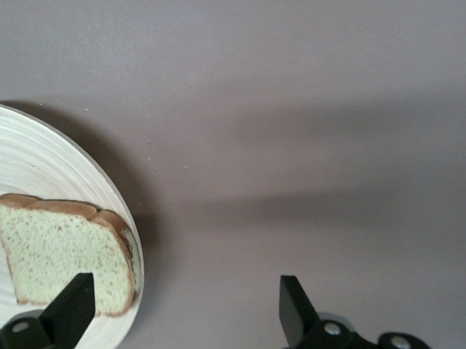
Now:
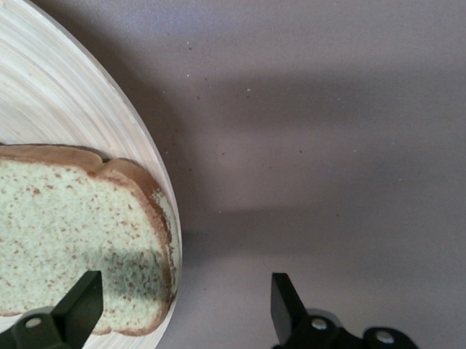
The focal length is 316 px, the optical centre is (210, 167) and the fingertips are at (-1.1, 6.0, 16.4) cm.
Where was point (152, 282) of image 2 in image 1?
[122, 282]
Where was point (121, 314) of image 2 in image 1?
[106, 302]
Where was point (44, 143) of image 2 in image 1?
[65, 199]
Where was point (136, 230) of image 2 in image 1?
[112, 251]
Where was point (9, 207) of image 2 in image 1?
[44, 237]
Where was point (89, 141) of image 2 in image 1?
[89, 199]
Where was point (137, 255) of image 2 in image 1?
[113, 265]
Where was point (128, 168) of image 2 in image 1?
[109, 216]
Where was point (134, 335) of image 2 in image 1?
[114, 317]
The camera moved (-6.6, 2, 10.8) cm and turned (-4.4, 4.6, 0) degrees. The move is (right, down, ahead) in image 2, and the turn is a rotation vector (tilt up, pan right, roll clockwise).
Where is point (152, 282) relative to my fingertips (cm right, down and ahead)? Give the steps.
Match in image 1: (122, 282)
Lens distortion: small
With the camera's turn undone = (122, 282) rotated by (4.4, -4.6, 0) degrees = (97, 258)
Disparity in x = 97 - 152 = -55 px
Pixels from centre = 97 - 210 = -113 px
Depth = (focal length · move right - pixels from centre · move ahead) / disparity = (316 · (-6.6) - (-113) · 10.8) / (-55) = (-2085.6 - (-1220.4)) / (-55) = -865.2 / (-55) = 15.7 cm
Right of the camera = (x - centre x) · depth / focal length = (152 - 210) · 15.7 / 316 = -2.9 cm
Down from the camera = (y - centre y) · depth / focal length = (282 - 167) · 15.7 / 316 = 5.7 cm
Offset = (right, down, depth) - fingertips = (-2.9, 5.7, 15.7) - (-1.1, 6.0, 16.4) = (-1.8, -0.3, -0.7) cm
Between the fingers? yes
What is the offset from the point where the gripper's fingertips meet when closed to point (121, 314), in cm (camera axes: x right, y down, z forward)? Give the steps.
Match in image 1: (106, 302)
Lens distortion: small
With the camera's turn undone = (106, 302) rotated by (4.4, -4.6, 0) degrees = (81, 278)
Disparity in x = 81 - 121 = -40 px
Pixels from centre = 81 - 210 = -129 px
Depth = (focal length · move right - pixels from centre · move ahead) / disparity = (316 · (-6.6) - (-129) · 10.8) / (-40) = (-2085.6 - (-1393.2)) / (-40) = -692.4 / (-40) = 17.3 cm
Right of the camera = (x - centre x) · depth / focal length = (121 - 210) · 17.3 / 316 = -4.9 cm
Down from the camera = (y - centre y) · depth / focal length = (314 - 167) · 17.3 / 316 = 8.0 cm
Offset = (right, down, depth) - fingertips = (-4.9, 8.0, 17.3) - (-1.1, 6.0, 16.4) = (-3.8, 2.0, 0.9) cm
Between the fingers? no
